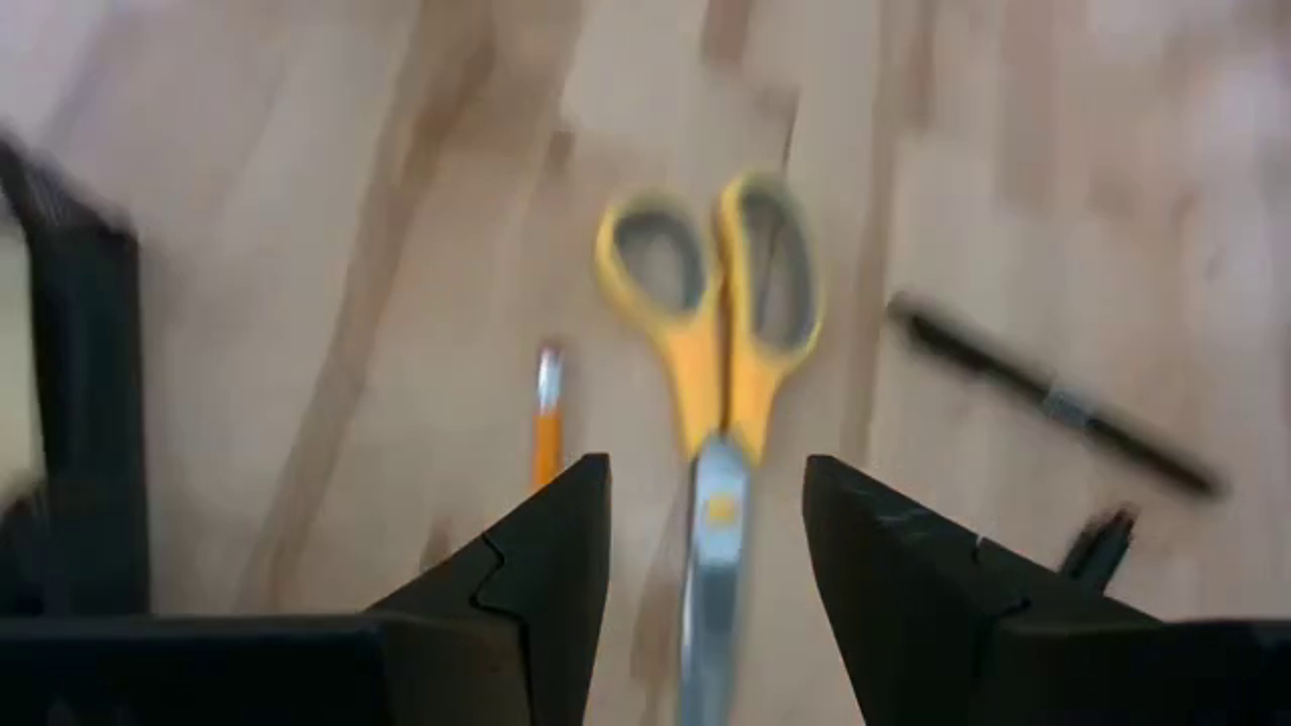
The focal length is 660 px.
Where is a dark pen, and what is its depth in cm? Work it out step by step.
Pixel: (943, 335)
Opposite edges: (890, 306), (1221, 495)
Span in pixels = sqrt((1221 - 890)**2 + (495 - 306)**2) = 381 px
Physical span ~ 14.3 cm
Distance from the camera = focal length * physical span / span in pixels = 660 * 14.3 / 381 = 24.8 cm
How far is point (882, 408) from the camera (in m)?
0.22
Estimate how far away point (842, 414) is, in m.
0.22
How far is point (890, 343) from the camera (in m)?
0.23
